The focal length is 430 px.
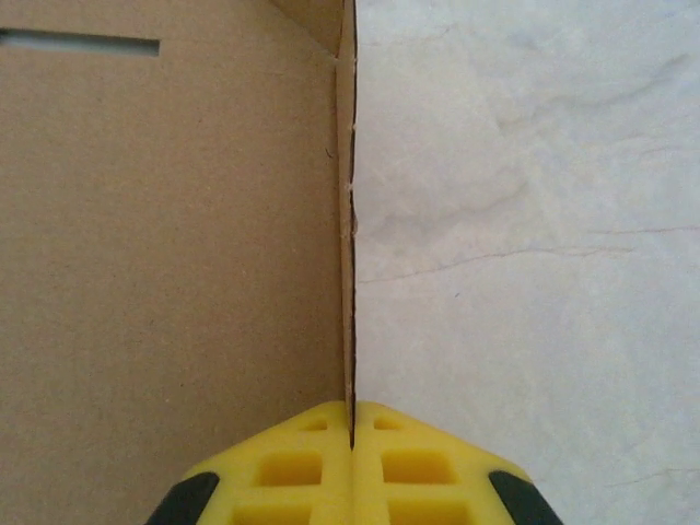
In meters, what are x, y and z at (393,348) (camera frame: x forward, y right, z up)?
(0.127, 0.014, -0.025)

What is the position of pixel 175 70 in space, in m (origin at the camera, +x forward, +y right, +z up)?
(0.118, -0.047, 0.054)

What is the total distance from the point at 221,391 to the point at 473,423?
0.246 ft

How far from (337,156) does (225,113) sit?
0.03 m

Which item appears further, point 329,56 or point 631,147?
point 631,147

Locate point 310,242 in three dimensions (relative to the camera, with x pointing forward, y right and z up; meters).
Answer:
(0.120, -0.010, 0.006)

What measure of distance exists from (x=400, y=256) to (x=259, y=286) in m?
0.04

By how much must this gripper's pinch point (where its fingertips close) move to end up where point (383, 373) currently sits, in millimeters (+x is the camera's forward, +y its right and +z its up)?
(33, 10, 3)

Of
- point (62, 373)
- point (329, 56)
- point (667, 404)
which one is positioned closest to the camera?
point (62, 373)

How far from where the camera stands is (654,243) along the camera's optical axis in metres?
0.15

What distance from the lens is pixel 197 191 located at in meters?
0.12

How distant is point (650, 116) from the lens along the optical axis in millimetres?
162

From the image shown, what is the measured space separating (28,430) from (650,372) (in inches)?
7.38

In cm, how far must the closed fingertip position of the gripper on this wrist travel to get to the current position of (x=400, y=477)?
2.1

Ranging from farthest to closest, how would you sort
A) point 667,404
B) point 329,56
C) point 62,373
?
point 667,404 > point 329,56 > point 62,373

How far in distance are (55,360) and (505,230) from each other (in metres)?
0.13

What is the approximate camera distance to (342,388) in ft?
0.39

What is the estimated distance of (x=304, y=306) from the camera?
0.389ft

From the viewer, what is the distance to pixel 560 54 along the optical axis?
0.15 m

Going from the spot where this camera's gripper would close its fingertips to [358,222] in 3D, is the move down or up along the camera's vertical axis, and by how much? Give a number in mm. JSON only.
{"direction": "up", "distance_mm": 47}

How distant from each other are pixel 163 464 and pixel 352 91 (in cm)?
11.2

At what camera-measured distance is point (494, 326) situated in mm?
136

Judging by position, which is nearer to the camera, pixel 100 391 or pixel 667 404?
pixel 100 391

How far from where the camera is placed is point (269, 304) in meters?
0.12

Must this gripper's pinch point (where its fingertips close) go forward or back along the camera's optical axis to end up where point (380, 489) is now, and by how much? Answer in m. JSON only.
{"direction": "back", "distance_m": 0.033}

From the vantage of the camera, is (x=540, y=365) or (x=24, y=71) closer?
(x=24, y=71)

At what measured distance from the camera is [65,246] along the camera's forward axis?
10.8 centimetres
